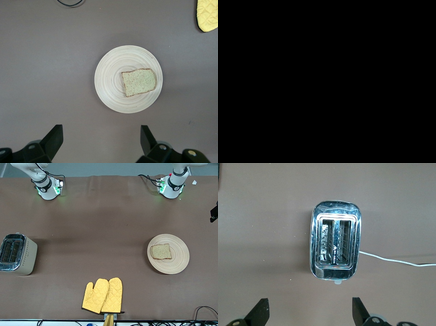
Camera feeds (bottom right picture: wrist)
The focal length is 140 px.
Query: For alignment with the toaster @ (x=336, y=246), what lateral step should the arm take?
a: right 6 cm b: left 6 cm
Result: a
Query: Range to the toaster @ (x=336, y=246)?
a: 12 cm b: 6 cm c: 44 cm d: 23 cm
Result: c
Query: The toaster @ (x=336, y=246) - up or down from the tool axis in the wrist image?
a: down b: up
Result: b
